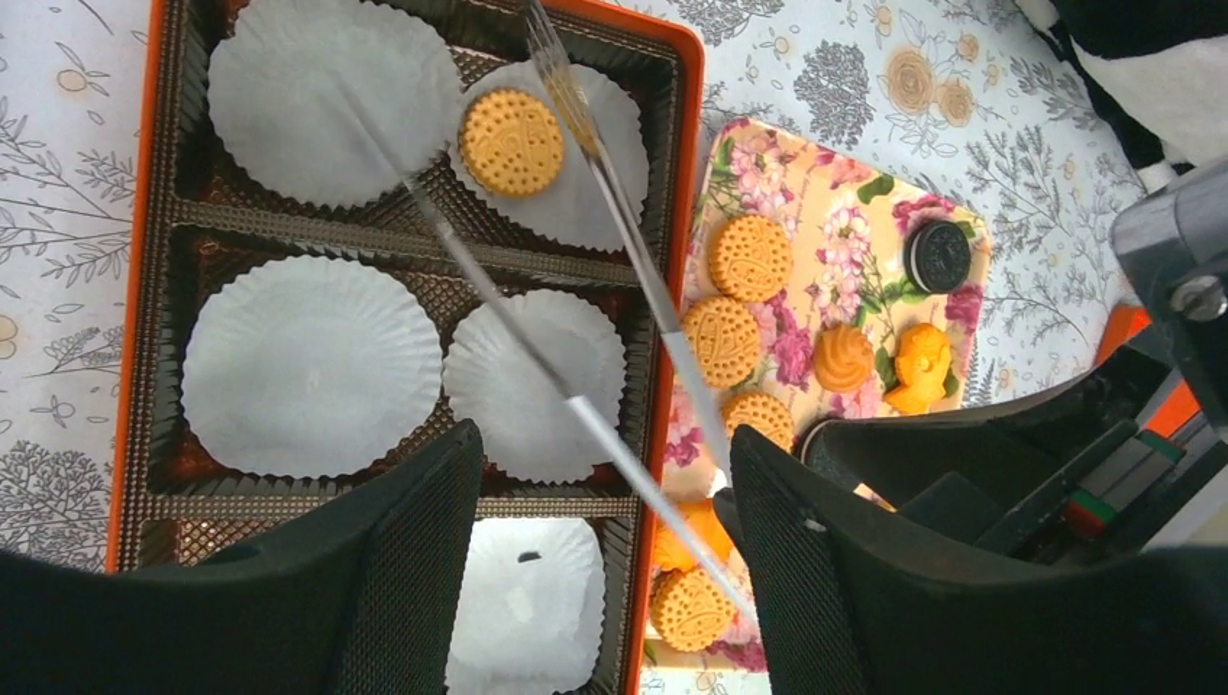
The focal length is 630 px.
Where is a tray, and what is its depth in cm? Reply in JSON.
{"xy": [219, 225], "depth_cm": 23.4}
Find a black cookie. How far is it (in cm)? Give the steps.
Pixel: (936, 246)
Edges: (937, 222), (937, 293)
Size in the image = 293 − 222 = 71 px
True size ≈ 4.4 cm
Depth = focal length × true size ÷ size in the image = 630 × 4.4 ÷ 71 = 39.0 cm
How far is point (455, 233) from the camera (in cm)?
28.1
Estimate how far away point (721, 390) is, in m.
0.344
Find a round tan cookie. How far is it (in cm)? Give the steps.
Pixel: (509, 131)
Edges: (511, 90), (511, 196)
Size in the image = 196 − 90 = 106 px
True size ≈ 4.7 cm
Depth = focal length × true size ÷ size in the image = 630 × 4.7 ÷ 106 = 27.9 cm
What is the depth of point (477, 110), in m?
0.277
